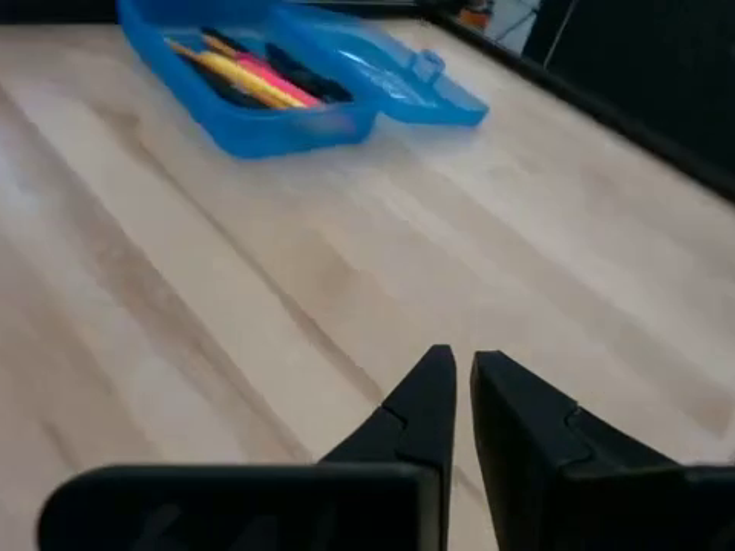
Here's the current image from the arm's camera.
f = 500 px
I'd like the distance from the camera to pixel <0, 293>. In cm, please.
23.2 cm
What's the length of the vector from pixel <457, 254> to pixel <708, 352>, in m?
0.201 m
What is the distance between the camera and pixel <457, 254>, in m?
0.344 m
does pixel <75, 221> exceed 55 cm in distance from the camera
No
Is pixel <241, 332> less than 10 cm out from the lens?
No
